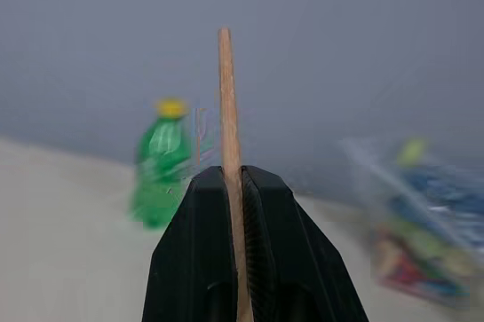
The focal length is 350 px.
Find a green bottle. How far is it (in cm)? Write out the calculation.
Position in the image: (165, 150)
Edges: (135, 161), (188, 166)
Size in the image = sqrt((188 - 135)**2 + (166 - 161)**2) = 53 px
True size ~ 6.7 cm
Distance = focal length * true size / size in the image = 350 * 6.7 / 53 = 44.2 cm
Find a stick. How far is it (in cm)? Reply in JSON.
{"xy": [230, 132], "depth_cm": 10.7}
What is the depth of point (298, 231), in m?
0.068
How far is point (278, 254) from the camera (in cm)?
6.4
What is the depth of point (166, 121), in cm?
40.2
